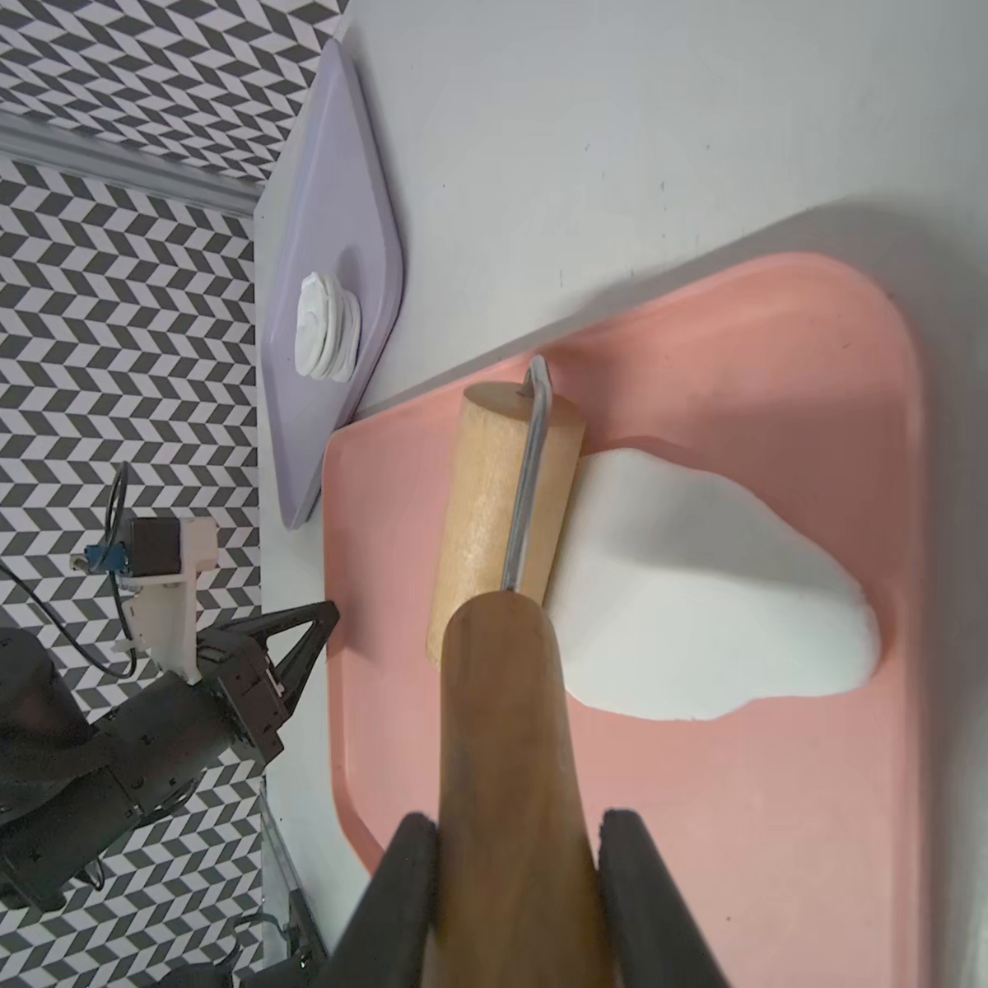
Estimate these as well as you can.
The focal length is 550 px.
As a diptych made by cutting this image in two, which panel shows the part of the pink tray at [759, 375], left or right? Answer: Right.
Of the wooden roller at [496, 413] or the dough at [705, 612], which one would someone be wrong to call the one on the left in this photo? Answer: The dough.
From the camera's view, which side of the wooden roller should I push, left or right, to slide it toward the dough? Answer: Left.
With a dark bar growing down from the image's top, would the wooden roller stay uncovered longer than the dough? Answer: No.
